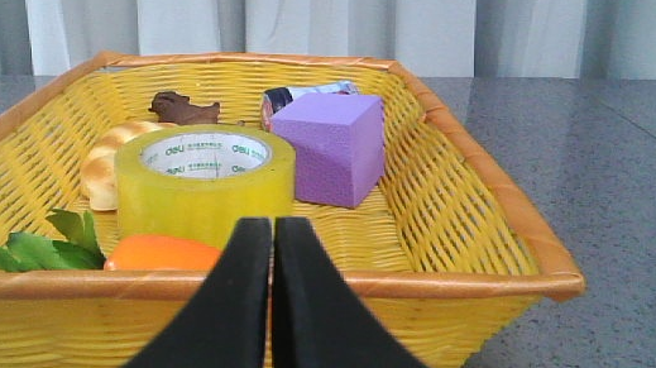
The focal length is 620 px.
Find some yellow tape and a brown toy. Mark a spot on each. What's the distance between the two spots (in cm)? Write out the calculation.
Yellow tape: pixel (218, 166), depth: about 41.8 cm
Brown toy: pixel (172, 109), depth: about 50.1 cm
Gap in the image plane: about 5.8 cm
Depth gap = 50.1 - 41.8 = 8.3 cm
Total distance = sqrt(gap in the image plane^2 + depth gap^2) = sqrt(5.8^2 + 8.3^2) = 10.1 cm
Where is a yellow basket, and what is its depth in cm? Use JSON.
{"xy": [448, 252], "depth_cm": 31.5}
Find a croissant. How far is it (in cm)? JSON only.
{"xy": [96, 172], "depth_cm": 40.0}
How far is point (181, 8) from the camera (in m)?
0.714
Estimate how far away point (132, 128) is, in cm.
43.8
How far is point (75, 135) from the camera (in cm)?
44.1
